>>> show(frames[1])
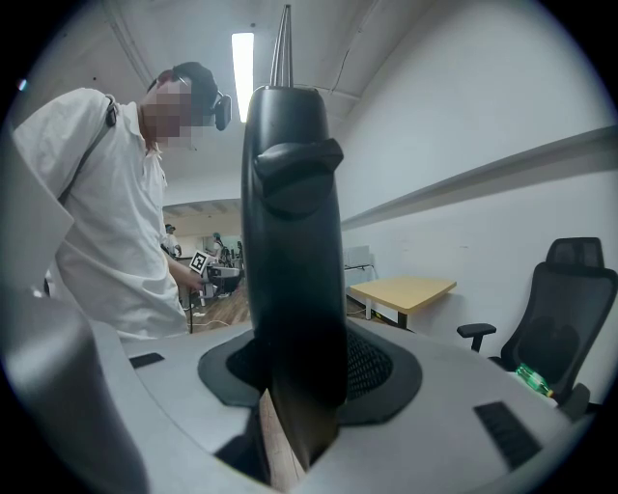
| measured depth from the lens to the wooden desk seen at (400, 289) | 84.3 cm |
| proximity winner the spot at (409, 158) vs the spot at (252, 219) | The spot at (252, 219) |
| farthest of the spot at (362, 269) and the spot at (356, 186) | The spot at (356, 186) |
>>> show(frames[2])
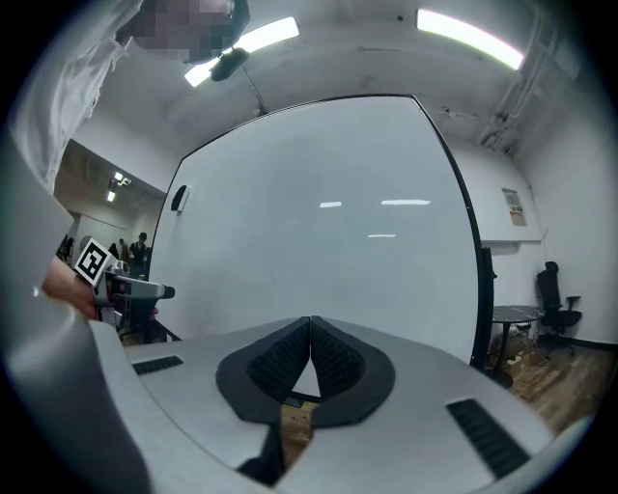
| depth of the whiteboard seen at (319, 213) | 33.0 cm |
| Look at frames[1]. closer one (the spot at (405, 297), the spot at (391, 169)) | The spot at (405, 297) |
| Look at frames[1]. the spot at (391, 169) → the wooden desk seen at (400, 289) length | 119.6 cm |
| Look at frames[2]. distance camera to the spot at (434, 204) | 25.7 cm |
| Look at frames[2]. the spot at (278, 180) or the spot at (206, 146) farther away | The spot at (206, 146) |
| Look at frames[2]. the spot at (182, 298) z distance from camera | 37.7 cm |
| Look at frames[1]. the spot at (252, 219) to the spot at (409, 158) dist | 156.8 cm |
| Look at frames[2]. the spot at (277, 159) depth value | 40.5 cm |
